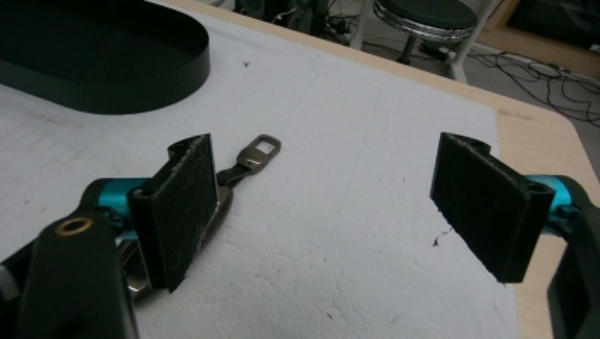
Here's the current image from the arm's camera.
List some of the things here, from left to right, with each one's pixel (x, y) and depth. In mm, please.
black oval tray: [106, 57]; 308 mm
black keychain strap: [259, 153]; 236 mm
black cable: [517, 71]; 1892 mm

